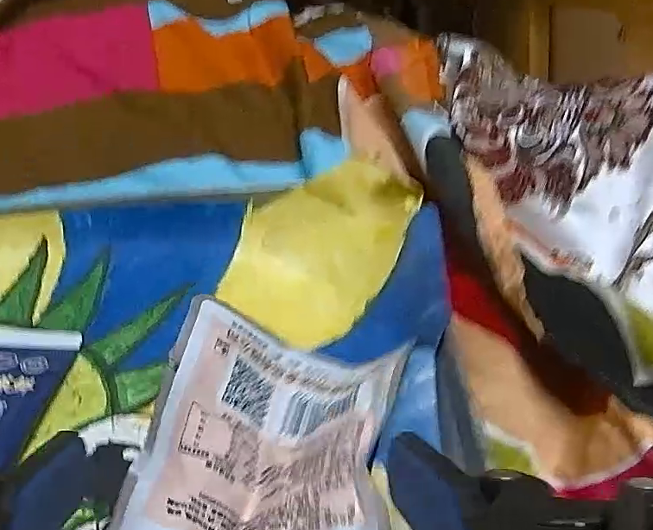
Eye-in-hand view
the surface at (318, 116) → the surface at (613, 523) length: 33.1 cm.
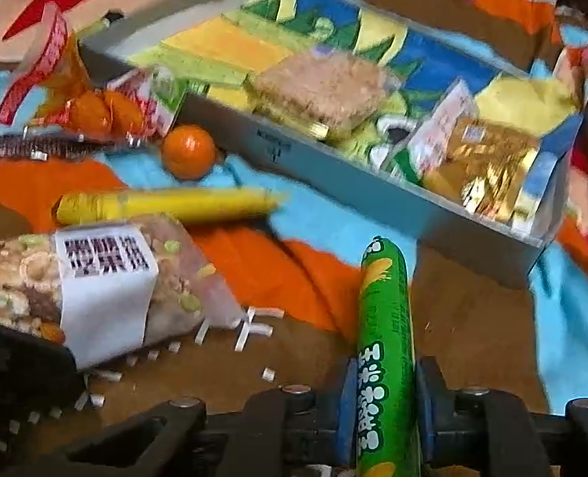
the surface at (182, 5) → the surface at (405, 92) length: 21.5 cm.
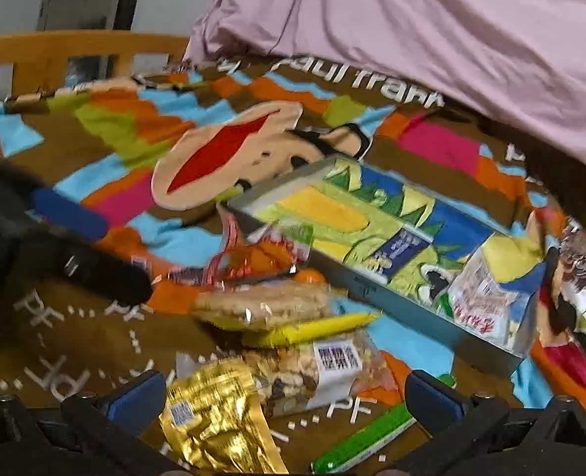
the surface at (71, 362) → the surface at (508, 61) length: 81.9 cm.
